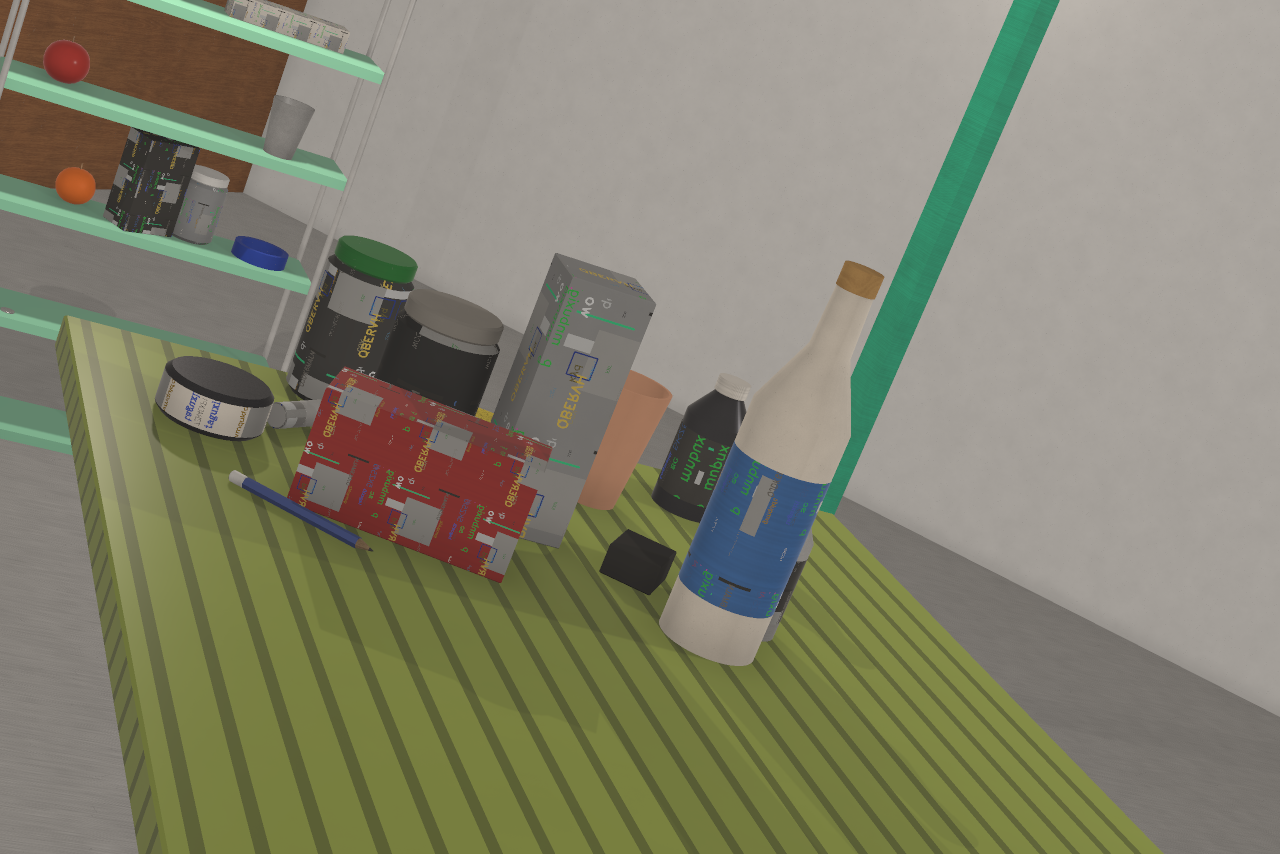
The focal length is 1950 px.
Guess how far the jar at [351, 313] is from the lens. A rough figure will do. 1.6 m.
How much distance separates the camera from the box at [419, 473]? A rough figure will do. 1.4 m.
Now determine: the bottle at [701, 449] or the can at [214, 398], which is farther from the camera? The bottle.
